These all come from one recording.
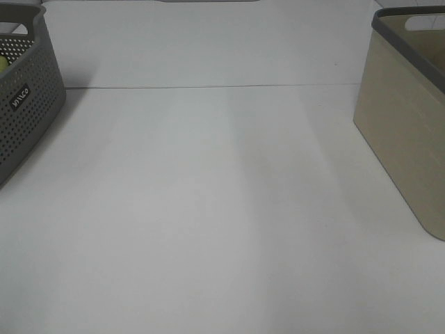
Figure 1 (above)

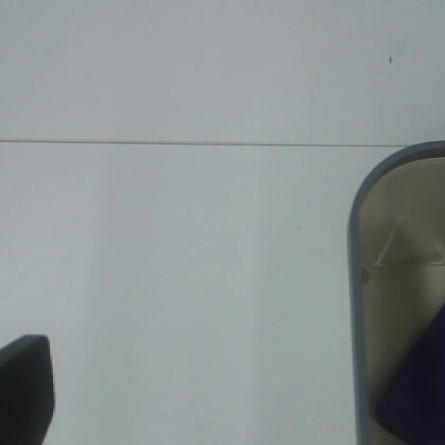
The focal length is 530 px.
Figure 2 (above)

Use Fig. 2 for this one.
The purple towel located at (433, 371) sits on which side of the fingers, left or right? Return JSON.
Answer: {"value": "right"}
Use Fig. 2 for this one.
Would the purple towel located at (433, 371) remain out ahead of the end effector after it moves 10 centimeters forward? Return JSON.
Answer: {"value": true}
